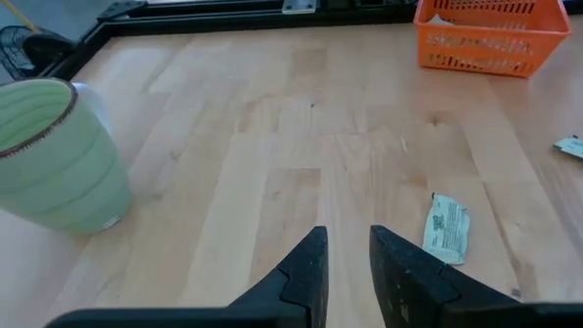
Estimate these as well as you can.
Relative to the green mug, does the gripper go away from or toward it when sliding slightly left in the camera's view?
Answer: Toward
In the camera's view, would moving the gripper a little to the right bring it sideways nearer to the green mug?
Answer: No
